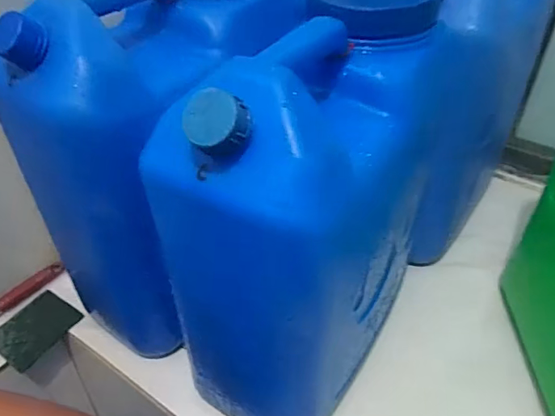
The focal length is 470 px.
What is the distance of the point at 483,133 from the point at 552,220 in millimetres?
162

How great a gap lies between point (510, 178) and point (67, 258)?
74.8 cm

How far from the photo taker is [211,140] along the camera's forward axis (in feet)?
0.936

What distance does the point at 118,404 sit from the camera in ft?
2.525

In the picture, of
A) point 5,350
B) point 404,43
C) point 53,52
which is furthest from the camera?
point 5,350

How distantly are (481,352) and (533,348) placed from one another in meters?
0.152

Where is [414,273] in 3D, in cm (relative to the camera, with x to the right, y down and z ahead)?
(22.3, 10.7, 77.3)

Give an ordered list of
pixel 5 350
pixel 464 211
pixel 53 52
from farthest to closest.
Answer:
pixel 464 211, pixel 5 350, pixel 53 52

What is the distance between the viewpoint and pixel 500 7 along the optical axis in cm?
54.4

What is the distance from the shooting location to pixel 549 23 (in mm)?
724

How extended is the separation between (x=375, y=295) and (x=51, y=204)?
1.142 ft

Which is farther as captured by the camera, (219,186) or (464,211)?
(464,211)

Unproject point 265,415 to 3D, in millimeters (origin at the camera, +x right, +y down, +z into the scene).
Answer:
(-13, 219, 497)

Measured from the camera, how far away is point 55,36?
1.237 ft

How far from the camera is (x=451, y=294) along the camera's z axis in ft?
2.421

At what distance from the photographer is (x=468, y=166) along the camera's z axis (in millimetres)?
644

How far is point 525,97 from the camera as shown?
80.7cm

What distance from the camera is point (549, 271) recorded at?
0.523 meters

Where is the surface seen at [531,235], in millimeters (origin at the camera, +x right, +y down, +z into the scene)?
(308, 34, 576)

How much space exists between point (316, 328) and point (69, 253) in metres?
0.318

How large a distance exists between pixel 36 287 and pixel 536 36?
32.86 inches

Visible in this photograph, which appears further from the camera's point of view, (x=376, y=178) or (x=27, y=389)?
(x=27, y=389)

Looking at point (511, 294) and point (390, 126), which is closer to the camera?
point (390, 126)
